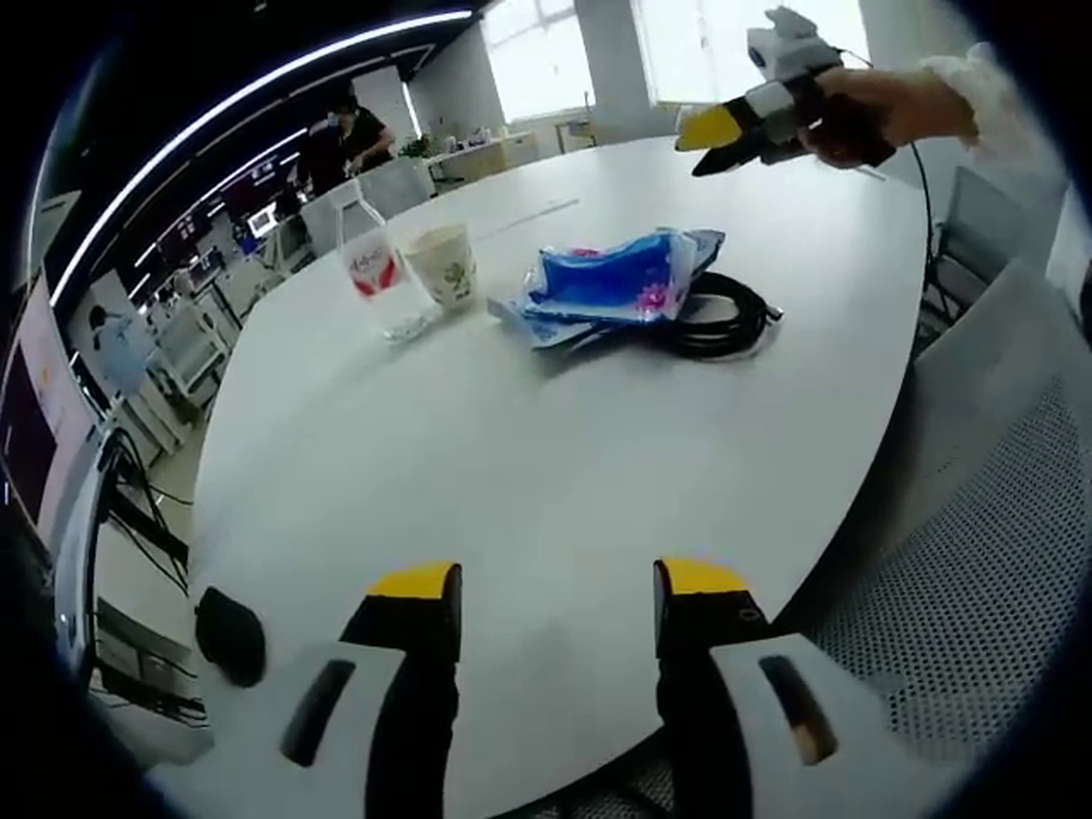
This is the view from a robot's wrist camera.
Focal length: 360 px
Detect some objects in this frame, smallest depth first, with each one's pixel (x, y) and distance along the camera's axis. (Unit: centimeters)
- white chair: [343, 207], 24.6 cm
- coiled black cable: [700, 340], 25.0 cm
- blue plastic package: [644, 280], 26.8 cm
- blue plastic package: [545, 323], 28.1 cm
- paper cup: [442, 258], 31.5 cm
- clear plastic bottle: [396, 301], 31.6 cm
- white chair: [400, 185], 101.6 cm
- white chair: [287, 249], 194.3 cm
- green potted plant: [418, 147], 274.7 cm

